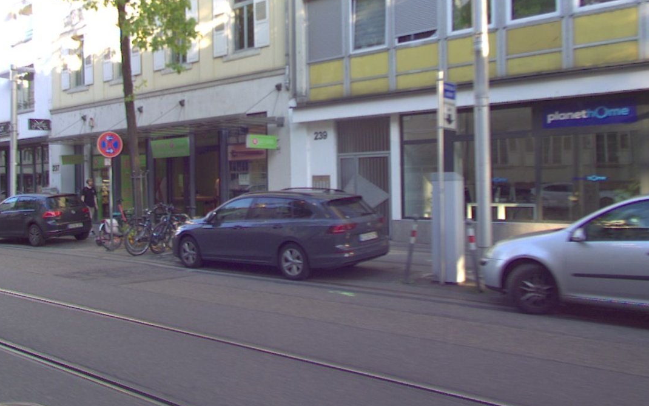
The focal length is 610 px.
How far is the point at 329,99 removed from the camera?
15.9 m

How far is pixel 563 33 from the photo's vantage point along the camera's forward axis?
12.6 meters

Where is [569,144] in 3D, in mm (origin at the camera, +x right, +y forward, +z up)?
(7022, 18383, 1654)

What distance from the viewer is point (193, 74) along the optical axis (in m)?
19.1

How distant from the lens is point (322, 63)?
1598cm

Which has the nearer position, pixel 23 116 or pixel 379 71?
pixel 379 71

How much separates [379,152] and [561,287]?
8241 mm

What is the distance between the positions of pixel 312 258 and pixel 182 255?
3.36 meters

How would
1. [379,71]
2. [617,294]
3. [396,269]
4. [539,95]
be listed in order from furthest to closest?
[379,71]
[539,95]
[396,269]
[617,294]

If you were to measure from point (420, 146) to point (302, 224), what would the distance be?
655 cm

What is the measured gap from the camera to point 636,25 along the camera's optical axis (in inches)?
469

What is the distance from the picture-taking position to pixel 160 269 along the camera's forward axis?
1160 centimetres

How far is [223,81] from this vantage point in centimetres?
1798

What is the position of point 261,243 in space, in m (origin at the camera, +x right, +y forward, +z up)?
(-1.11, 10.52, -0.68)

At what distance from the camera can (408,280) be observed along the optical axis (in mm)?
10039

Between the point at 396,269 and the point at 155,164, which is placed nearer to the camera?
the point at 396,269

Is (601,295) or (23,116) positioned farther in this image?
(23,116)

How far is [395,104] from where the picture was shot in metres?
14.5

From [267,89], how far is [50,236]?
7320mm

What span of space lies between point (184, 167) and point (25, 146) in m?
11.5

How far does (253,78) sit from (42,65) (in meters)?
12.5

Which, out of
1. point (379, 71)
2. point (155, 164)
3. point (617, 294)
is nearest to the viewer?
point (617, 294)

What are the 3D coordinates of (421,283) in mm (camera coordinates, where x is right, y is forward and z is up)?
(1473, 9681, -1215)
